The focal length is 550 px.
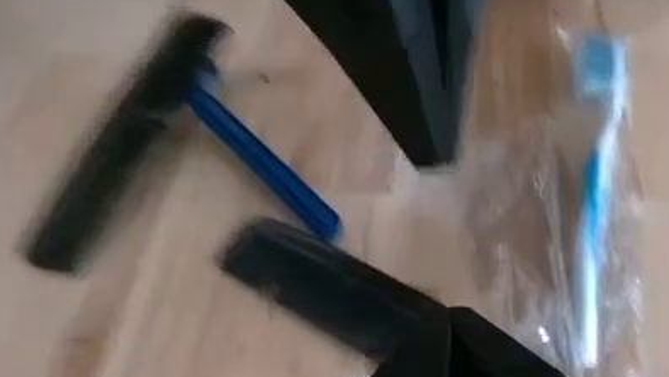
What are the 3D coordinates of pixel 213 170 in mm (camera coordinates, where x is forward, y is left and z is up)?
(237, 49, 7)

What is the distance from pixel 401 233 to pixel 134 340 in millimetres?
100

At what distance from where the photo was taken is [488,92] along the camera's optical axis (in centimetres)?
25.0

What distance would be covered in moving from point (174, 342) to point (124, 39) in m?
0.177

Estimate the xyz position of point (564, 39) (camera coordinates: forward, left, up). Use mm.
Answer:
(270, -116, 75)

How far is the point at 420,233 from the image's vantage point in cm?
20.6

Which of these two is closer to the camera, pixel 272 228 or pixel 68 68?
pixel 272 228

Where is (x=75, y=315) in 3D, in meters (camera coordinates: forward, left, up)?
(0.201, 0.090, -0.045)

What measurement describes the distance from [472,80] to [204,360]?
169mm

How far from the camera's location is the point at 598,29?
0.892 ft

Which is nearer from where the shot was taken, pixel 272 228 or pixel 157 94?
pixel 272 228

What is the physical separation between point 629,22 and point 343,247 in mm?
196

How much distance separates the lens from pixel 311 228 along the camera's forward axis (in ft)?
0.687

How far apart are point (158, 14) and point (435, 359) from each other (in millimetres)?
284

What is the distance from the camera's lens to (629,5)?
0.923ft

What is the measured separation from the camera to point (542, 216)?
8.04 inches

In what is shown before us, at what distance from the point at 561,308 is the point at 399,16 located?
111 mm

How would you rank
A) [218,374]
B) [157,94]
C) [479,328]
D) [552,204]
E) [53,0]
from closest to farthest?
[479,328] < [218,374] < [552,204] < [157,94] < [53,0]

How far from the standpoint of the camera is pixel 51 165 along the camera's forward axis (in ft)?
0.816

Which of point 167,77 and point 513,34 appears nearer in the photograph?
point 167,77

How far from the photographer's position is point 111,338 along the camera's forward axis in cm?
19.3

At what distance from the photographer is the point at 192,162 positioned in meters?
0.242

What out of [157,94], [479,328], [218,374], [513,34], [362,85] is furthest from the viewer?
[513,34]
